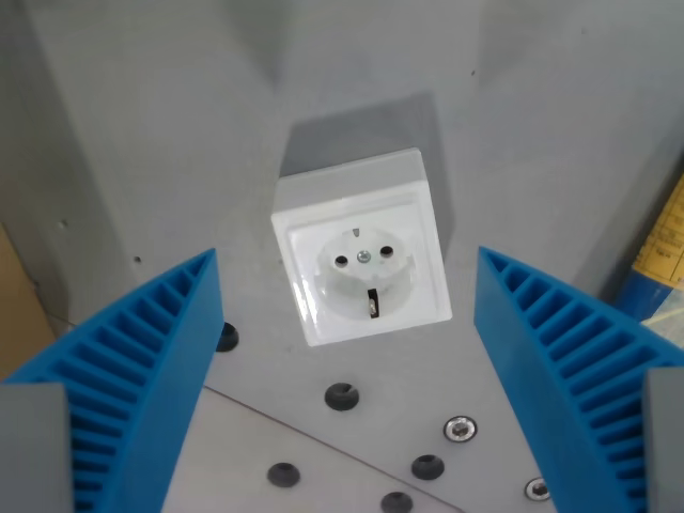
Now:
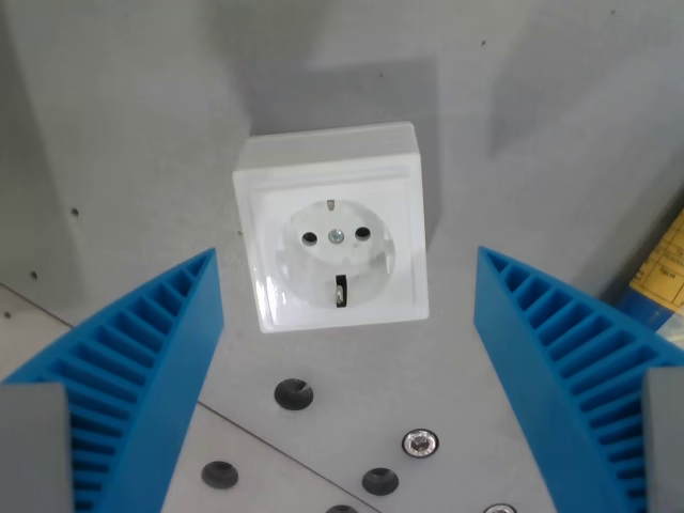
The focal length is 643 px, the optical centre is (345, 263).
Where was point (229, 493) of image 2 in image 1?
[293, 490]
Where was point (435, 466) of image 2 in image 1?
[476, 449]
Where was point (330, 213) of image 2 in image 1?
[356, 238]
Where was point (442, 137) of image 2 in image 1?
[447, 158]
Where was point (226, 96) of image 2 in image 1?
[255, 146]
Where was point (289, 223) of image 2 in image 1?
[322, 251]
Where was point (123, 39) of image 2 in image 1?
[164, 108]
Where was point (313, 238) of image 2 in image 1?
[344, 261]
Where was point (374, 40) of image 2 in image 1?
[377, 83]
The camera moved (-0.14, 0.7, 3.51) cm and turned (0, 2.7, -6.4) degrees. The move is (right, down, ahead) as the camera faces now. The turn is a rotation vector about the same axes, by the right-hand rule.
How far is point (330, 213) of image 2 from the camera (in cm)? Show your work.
Match in image 1: (356, 238)
Lens distortion: small
Without the rotation = (356, 238) rotated by (0, -2.7, 6.4) degrees = (328, 238)
Parallax in y = 238 − 213 = 25 px
Pixels from centre = 238 − 263 = -25 px
Depth = (focal length × move down − pixels from centre × move ahead) / parallax = (643 × 0.7 − (-25) × 3.51) / 25 = (450.1 − (-87.75)) / 25 = 537.85 / 25 = 21.5 cm
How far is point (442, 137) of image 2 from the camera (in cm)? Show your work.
Match in image 1: (447, 158)
Lens distortion: small
Without the rotation = (447, 158) rotated by (0, -2.7, 6.4) degrees = (427, 169)
Parallax in y = 169 − 137 = 32 px
Pixels from centre = 169 − 263 = -94 px
Depth = (focal length × move down − pixels from centre × move ahead) / parallax = (643 × 0.7 − (-94) × 3.51) / 32 = (450.1 − (-329.94)) / 32 = 780.04 / 32 = 24.4 cm
